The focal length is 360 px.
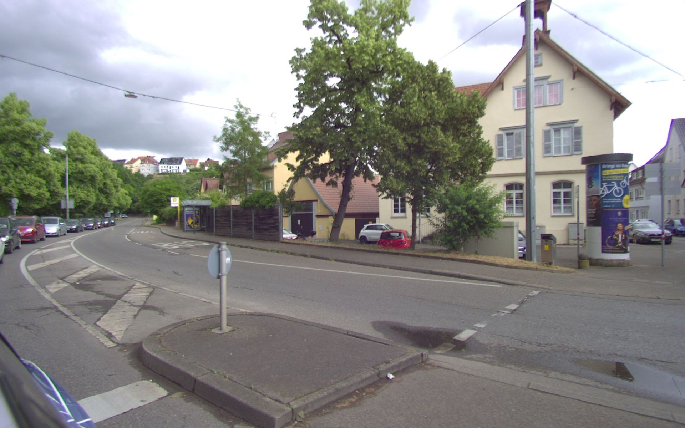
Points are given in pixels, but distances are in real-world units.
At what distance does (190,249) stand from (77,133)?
56.4 metres

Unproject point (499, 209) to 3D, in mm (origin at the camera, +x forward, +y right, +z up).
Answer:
(11690, 5322, 120)

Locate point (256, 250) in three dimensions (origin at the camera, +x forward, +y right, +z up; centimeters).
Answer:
(1643, -373, -171)

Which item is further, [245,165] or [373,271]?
[245,165]

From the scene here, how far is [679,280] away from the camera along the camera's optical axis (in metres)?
9.34

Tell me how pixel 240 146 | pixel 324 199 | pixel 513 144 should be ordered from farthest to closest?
pixel 324 199, pixel 513 144, pixel 240 146

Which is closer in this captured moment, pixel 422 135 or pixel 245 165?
pixel 422 135

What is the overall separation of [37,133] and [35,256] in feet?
126

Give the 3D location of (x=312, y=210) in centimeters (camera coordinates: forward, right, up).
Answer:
(3384, -236, 22)

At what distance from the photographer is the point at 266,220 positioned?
19.9 m

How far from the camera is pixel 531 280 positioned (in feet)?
27.0

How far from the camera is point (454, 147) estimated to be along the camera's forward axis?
1171cm

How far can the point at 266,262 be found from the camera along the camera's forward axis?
1233 cm

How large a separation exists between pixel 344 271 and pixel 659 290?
7.21 metres

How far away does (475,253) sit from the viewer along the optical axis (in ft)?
44.6

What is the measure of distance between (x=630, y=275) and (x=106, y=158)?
82.3 m

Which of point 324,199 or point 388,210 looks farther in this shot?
point 324,199

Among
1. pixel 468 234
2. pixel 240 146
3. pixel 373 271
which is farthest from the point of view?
pixel 240 146

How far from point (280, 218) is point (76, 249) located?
10482 mm

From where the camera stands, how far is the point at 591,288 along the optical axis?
768 cm

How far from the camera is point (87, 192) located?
57761 mm

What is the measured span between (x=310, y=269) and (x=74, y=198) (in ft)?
198

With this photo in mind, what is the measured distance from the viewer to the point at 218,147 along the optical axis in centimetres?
2252
